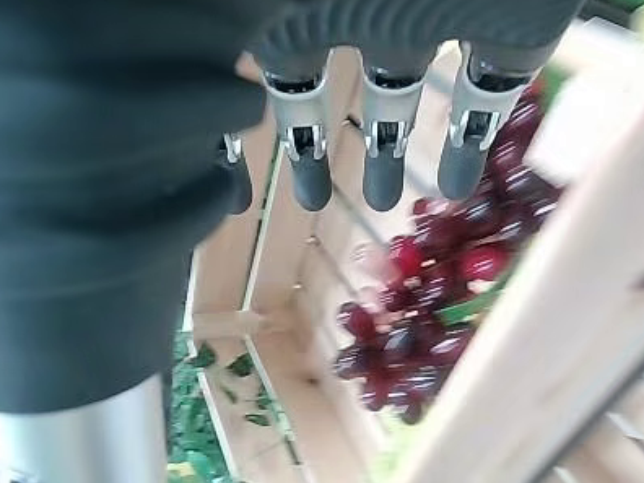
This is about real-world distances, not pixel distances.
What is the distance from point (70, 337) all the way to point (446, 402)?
0.19 meters

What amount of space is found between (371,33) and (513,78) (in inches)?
2.12

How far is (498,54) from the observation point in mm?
107

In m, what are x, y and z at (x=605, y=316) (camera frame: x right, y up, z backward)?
(0.117, -0.031, -0.213)

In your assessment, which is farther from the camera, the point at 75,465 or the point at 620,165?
the point at 620,165

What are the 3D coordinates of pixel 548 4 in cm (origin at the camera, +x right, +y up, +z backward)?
(3.3, 3.4, -8.2)

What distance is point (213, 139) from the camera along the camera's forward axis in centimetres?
6.3

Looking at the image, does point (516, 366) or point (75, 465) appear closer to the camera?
point (75, 465)

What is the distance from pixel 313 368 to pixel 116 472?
46.9 cm

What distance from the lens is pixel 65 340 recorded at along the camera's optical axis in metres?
0.06

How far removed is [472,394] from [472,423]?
0.02 m

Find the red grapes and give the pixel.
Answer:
[436,309]

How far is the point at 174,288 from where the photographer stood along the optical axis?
2.69 inches

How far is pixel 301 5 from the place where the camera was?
0.07 m

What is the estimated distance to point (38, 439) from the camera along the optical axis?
0.07m

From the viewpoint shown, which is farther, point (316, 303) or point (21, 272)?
point (316, 303)

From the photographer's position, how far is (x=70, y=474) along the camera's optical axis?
0.225ft

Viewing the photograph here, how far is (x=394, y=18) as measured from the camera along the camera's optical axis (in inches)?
3.15
